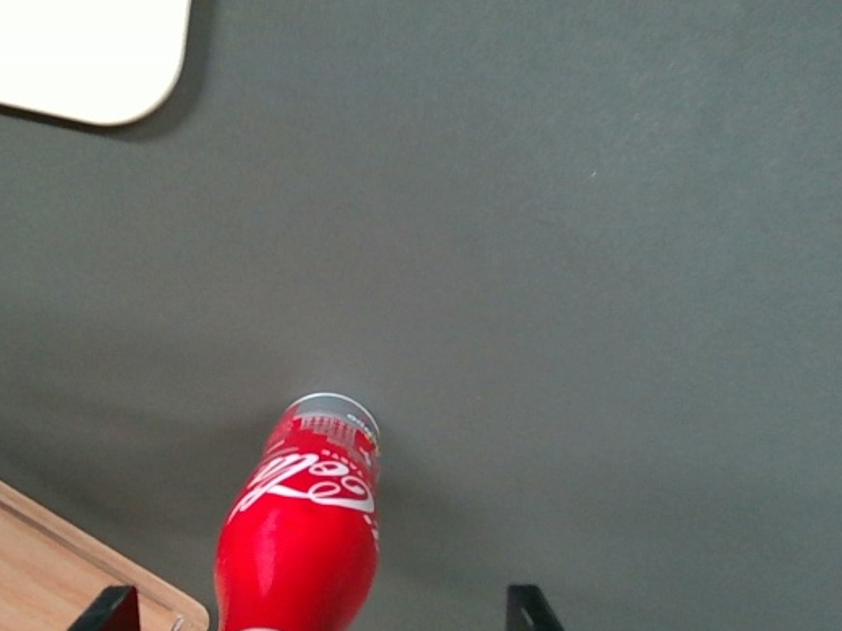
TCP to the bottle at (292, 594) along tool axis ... 0.8 centimeters.
